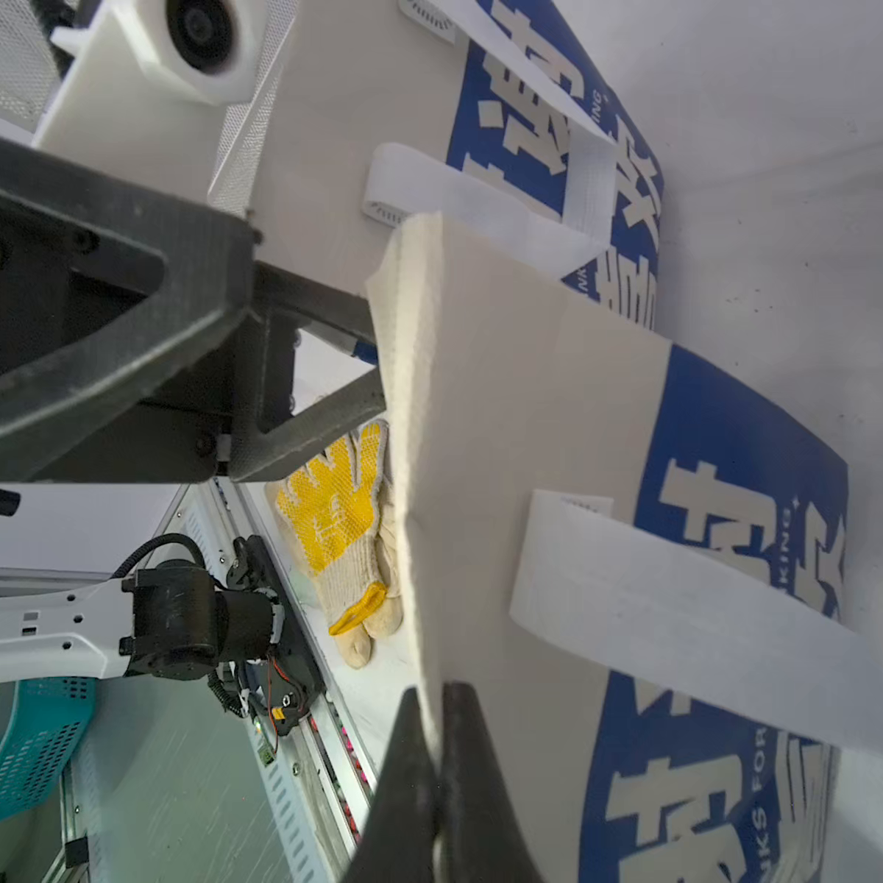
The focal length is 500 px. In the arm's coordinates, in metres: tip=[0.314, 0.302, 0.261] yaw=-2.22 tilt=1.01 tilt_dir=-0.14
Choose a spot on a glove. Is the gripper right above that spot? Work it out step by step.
Glove: pixel (327, 501)
Going straight down, the gripper lands at: (705, 667)
Error right in the picture ≈ -0.318 m
Error up in the picture ≈ 0.130 m
Picture right, in the arm's axes = (cos(yaw), sin(yaw)) = (cos(-2.22), sin(-2.22)) = (-0.605, -0.797)
Picture up, in the arm's axes = (-sin(yaw), cos(yaw)) = (0.797, -0.605)
Move = error right × picture right + error up × picture up = -0.318 × (-0.605, -0.797) + 0.130 × (0.797, -0.605) = (0.296, 0.175) m
Target = tip + move = (0.314, 0.302) + (0.296, 0.175) = (0.610, 0.477) m
Length of the move = √(0.296² + 0.175²) = 0.344 m
Lined up (within 0.02 m)? 0.344 ≥ 0.02, so no
